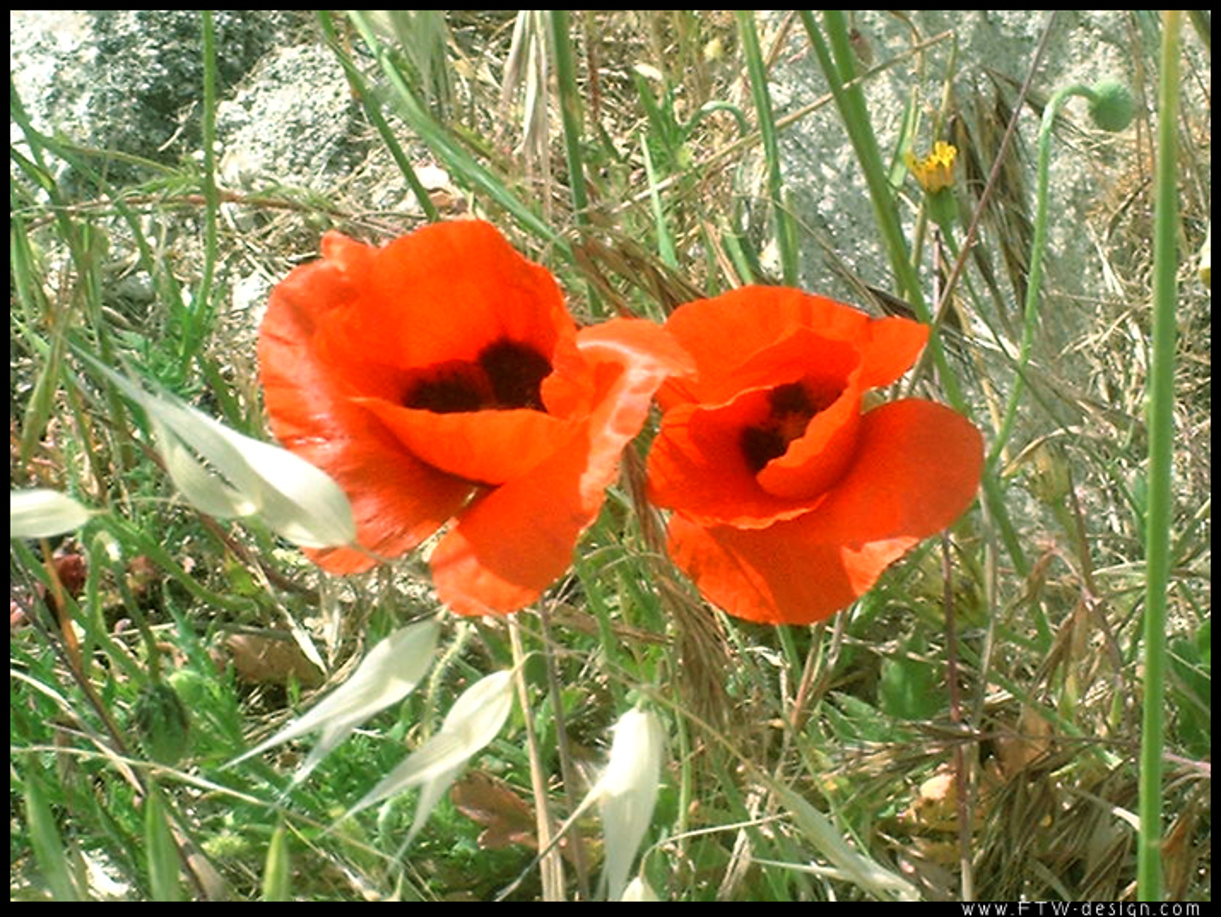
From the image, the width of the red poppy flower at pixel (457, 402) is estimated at 7 cm.
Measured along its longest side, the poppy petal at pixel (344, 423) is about 5 cm.
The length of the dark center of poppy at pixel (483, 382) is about 3 cm.
